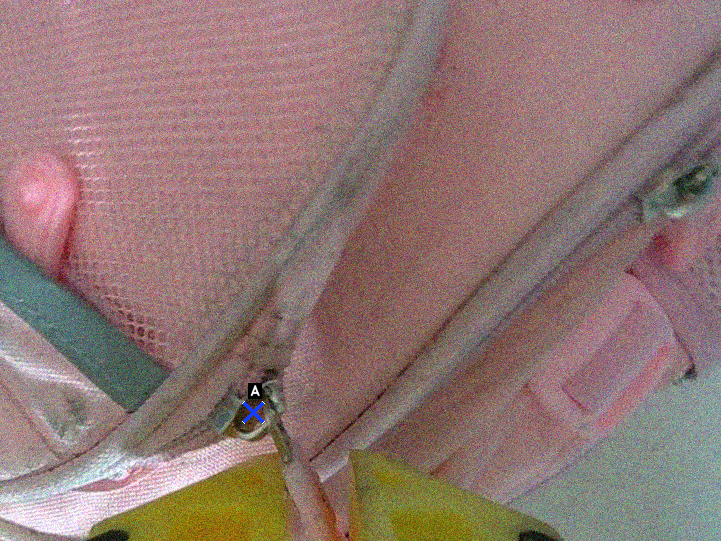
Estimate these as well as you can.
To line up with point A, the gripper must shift left.
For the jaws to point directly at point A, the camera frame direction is up.
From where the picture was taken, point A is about 8.4 cm away.
